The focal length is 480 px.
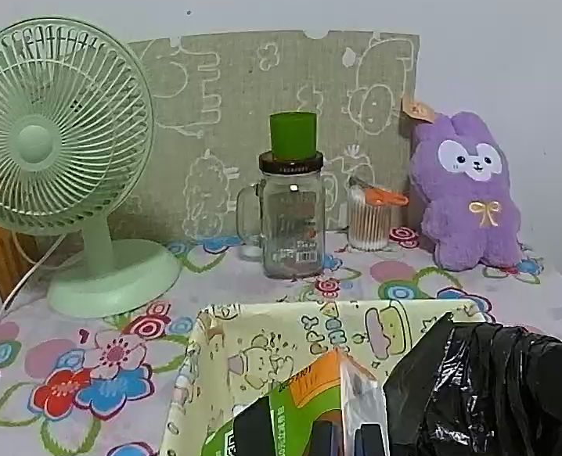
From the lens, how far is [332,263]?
0.601 metres

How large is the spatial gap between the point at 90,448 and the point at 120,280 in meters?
0.240

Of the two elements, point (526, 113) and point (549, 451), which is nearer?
point (549, 451)

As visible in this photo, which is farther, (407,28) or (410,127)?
(410,127)

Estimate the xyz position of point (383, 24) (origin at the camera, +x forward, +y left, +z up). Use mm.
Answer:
(602, -129, 280)

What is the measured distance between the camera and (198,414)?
0.262 meters

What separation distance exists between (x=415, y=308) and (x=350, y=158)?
15.02 inches

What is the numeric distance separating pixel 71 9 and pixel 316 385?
614mm

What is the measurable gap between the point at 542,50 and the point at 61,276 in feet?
2.442

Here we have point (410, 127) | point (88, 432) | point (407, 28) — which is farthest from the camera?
point (410, 127)

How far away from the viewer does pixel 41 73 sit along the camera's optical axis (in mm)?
374

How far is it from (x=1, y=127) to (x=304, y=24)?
391 millimetres

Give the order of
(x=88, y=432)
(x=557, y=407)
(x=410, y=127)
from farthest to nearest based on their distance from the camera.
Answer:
1. (x=410, y=127)
2. (x=88, y=432)
3. (x=557, y=407)

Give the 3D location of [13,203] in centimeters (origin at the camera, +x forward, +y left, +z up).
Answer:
(42.0, 26.1, 3.3)

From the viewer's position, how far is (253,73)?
61.7cm

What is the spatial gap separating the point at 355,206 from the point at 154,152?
28.3 cm

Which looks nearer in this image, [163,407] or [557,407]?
[557,407]

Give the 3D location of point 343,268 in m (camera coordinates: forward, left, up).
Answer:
(0.585, -0.076, -0.050)

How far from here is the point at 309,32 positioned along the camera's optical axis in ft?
1.974

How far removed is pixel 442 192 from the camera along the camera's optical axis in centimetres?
57.9

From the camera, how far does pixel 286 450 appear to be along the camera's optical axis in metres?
0.134

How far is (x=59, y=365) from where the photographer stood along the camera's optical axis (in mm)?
433

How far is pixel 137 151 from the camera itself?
449 millimetres
